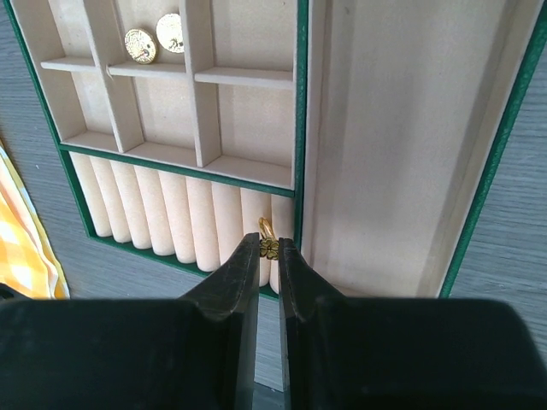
which one is more distant the spot at pixel 8,239 or the spot at pixel 134,218
Answer:
The spot at pixel 8,239
Identify whichever of the spot at pixel 273,344 and the spot at pixel 301,22 lies farther from the camera.
Answer:
The spot at pixel 273,344
What's the distance from my viewpoint to the spot at pixel 152,192?
Answer:
About 18.3 cm
At what distance from the camera does the spot at pixel 397,206 appear?
Answer:
About 14.5 cm
